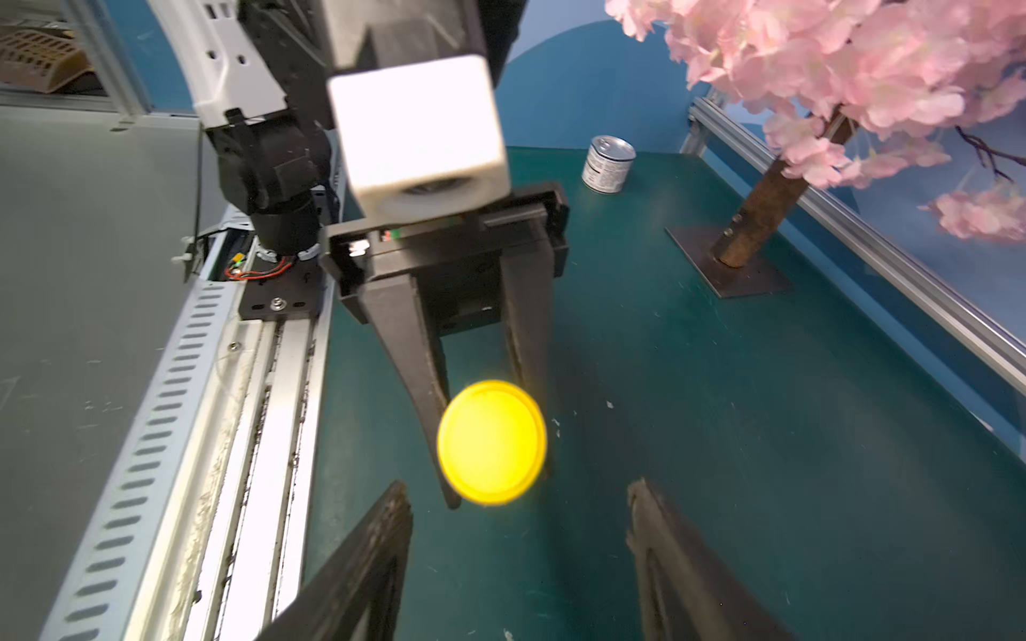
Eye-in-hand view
- the yellow lid aperture needed (centimetres): 3.2
